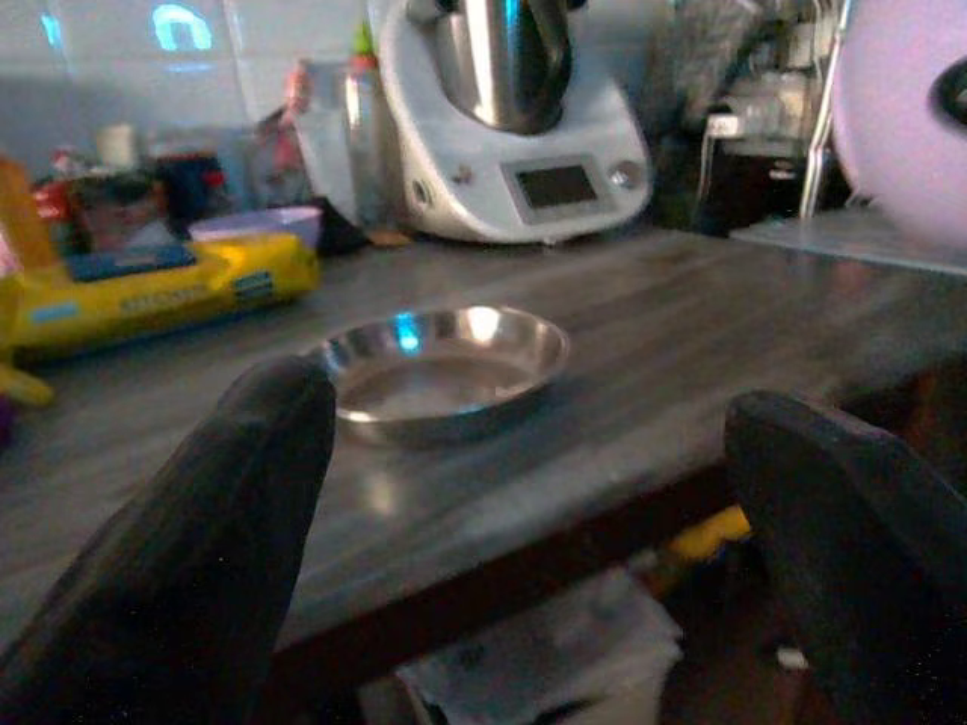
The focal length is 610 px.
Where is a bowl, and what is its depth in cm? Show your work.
Location: (296, 219)
Edge pixels: (206, 220), (319, 228)
Span in the image = √((319 - 206)² + (228 - 220)²) = 113 px
Actual span ≈ 13.3 cm
Depth = focal length · actual span / span in the image = 610 · 13.3 / 113 = 71.8 cm
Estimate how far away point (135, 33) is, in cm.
71.4
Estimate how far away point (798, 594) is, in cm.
8.0
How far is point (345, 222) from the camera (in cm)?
76.1
